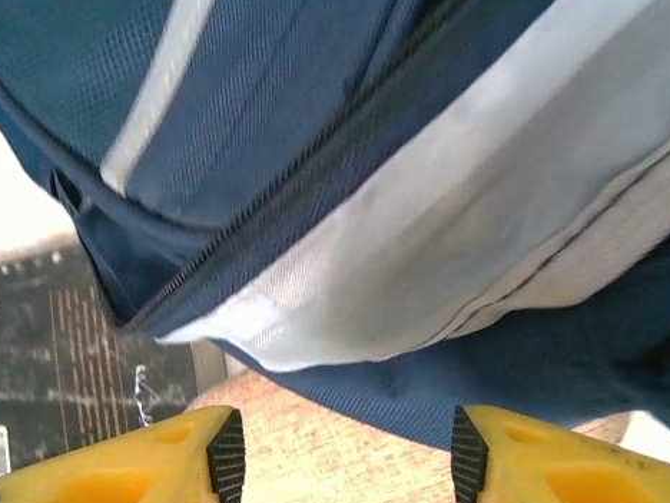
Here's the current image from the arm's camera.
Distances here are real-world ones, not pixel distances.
Input: Quick check: how far is the point at (269, 89) from the point at (423, 426)? No need to be exact. Tell me briefly.
Output: I get 8 cm.
Input: Can you tell me whether the point at (423, 426) or the point at (155, 460) is closer to the camera? Tell me briefly.
Output: It looks like the point at (155, 460) is nearer.
Input: depth from camera for the point at (216, 168)
No need to be exact. Tell me briefly.
Output: About 12 cm.
Input: How far off is the point at (181, 164) from whoever took this picture? No need to be exact. Tell me briefly.
Output: I'd say 12 cm.
Input: Tell me whether the point at (549, 496) is closer to the camera than the point at (269, 89).
Output: Yep.
Input: How far away from the viewer does the point at (314, 465) sit? No need to be exact. Tell me briefly.
Output: Maybe 18 cm.
